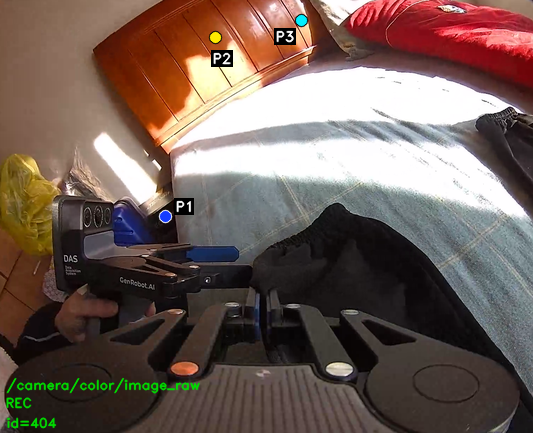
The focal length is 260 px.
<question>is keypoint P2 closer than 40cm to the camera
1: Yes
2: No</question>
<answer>2</answer>
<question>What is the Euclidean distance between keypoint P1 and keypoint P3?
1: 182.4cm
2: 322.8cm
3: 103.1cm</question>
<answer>3</answer>
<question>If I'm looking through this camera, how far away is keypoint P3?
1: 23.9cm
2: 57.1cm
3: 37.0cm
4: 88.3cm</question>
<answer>4</answer>
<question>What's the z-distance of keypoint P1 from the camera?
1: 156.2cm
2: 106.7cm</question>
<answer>2</answer>
